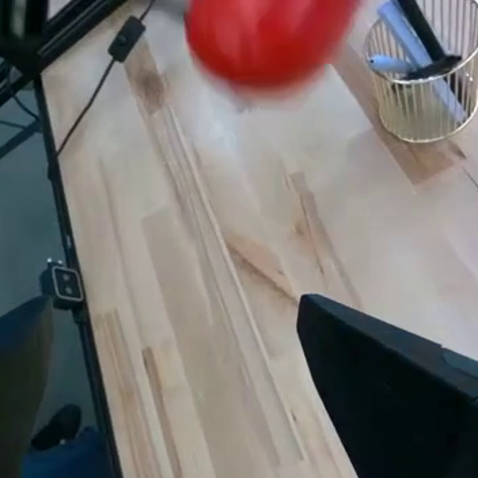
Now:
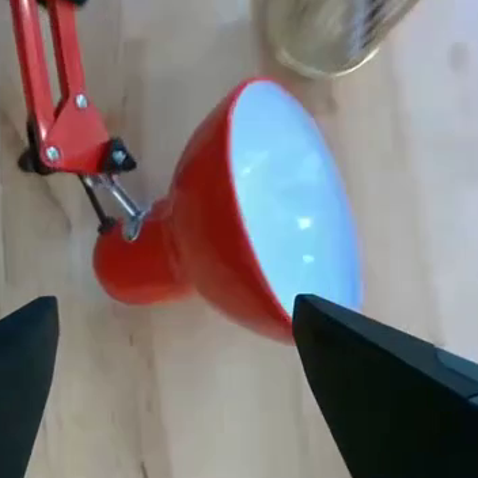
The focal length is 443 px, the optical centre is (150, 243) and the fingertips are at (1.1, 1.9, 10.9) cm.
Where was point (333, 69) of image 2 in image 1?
[448, 132]
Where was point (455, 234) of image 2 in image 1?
out of view
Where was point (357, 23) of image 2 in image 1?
[447, 97]
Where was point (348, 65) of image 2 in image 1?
[460, 124]
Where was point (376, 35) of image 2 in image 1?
[469, 96]
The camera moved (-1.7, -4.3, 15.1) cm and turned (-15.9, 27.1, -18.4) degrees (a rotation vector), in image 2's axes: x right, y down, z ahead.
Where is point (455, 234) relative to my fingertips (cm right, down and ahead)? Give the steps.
Match in image 1: out of view, so can't triangulate
Estimated depth ~ 28.9 cm
Right of the camera ~ 20.2 cm
Down from the camera ~ -0.6 cm
From the fingertips = (right, down, depth) - fingertips = (20.2, -0.6, 28.9) - (1.1, 1.9, 10.9) = (19.1, -2.5, 18.0) cm
Would the fingertips close on that exact spot? no
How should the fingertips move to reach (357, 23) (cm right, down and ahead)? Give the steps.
Match in image 1: (447, 97)
Lens distortion: small
Without the rotation = (447, 97) rotated by (15.9, -27.1, 18.4) degrees = (263, 55)
Shift in x = 263 - 357 = -94 px
Pixels from centre = 263 - 150 = 113 px
Depth = (focal length * move right - pixels from centre * move ahead) / shift = (443 * (-1.7) - 113 * 15.1) / (-94) = (-753.1 - 1706.3) / (-94) = -2459.4 / (-94) = 26.2 cm
Right of the camera ~ 12.5 cm
Down from the camera ~ -13.1 cm
From the fingertips = (right, down, depth) - fingertips = (12.5, -13.1, 26.2) - (1.1, 1.9, 10.9) = (11.4, -15.0, 15.3) cm
Would the fingertips close on that exact spot? no
